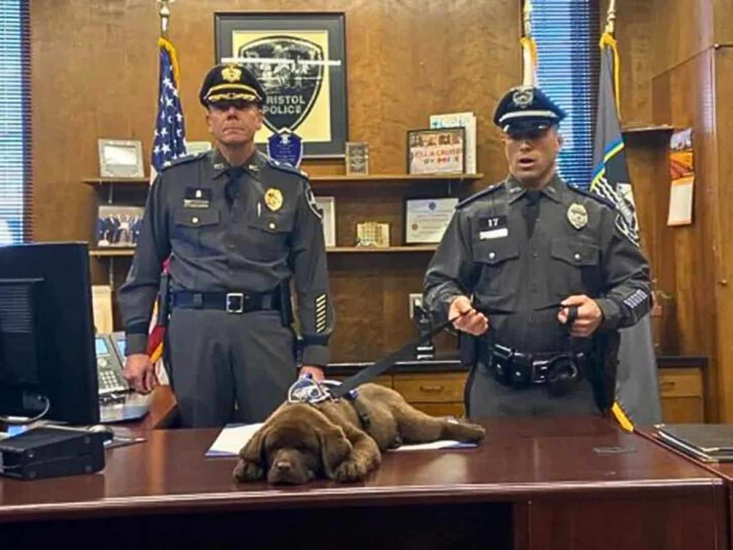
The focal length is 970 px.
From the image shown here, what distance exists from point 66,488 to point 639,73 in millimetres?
3700

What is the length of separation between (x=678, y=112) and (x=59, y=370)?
11.0 ft

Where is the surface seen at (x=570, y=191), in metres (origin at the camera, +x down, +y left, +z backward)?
(-0.23, -0.56, -2.65)

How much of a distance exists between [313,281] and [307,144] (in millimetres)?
1613

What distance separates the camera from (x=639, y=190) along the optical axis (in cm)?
456

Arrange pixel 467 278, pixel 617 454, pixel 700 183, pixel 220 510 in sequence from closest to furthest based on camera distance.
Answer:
1. pixel 220 510
2. pixel 617 454
3. pixel 467 278
4. pixel 700 183

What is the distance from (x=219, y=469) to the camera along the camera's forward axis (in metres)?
1.72

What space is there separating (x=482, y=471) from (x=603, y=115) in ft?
9.40

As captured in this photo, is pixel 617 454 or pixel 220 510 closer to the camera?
pixel 220 510

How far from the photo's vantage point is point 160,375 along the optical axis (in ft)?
11.8

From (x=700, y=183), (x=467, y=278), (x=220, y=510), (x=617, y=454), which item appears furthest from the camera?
(x=700, y=183)

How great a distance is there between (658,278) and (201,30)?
7.91ft

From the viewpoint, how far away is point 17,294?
178 centimetres

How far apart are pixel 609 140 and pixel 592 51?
653 mm

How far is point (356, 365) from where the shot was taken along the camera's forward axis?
13.5 feet

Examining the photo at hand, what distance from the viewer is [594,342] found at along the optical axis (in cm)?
248

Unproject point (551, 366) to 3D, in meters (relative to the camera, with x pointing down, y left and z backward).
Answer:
(0.23, -0.47, -2.44)

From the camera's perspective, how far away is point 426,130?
4.43m

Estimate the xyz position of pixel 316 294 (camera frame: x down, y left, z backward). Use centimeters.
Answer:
(6, 15, -296)

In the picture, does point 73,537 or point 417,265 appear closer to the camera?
point 73,537

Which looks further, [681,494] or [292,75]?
[292,75]

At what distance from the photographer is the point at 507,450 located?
6.02 feet

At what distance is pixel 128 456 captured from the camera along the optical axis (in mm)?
1913
